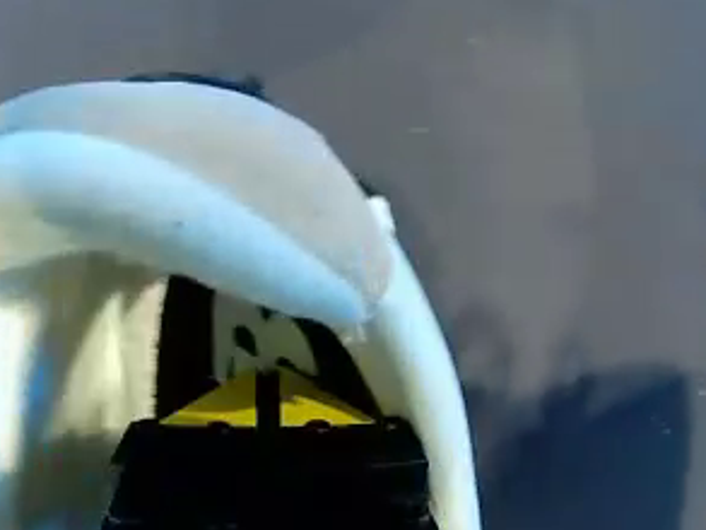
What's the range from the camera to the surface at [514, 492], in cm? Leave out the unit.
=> 16.0
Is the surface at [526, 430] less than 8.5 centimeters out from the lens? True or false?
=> false
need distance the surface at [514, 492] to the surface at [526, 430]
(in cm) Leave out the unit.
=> 2.3
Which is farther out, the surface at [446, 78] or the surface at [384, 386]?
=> surface at [446, 78]
